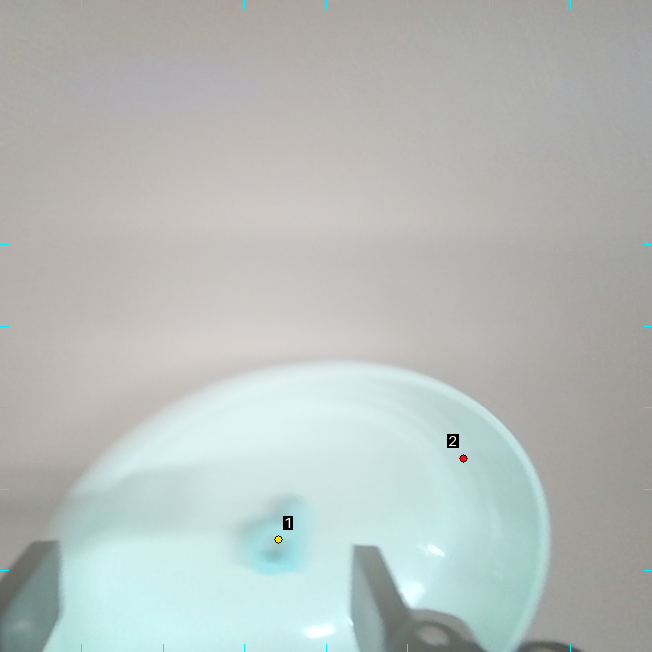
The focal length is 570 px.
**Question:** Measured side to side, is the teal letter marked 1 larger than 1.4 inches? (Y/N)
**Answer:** N.

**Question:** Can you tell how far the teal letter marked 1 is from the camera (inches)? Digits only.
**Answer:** 8.8

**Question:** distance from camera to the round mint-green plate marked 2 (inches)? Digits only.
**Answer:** 8.7

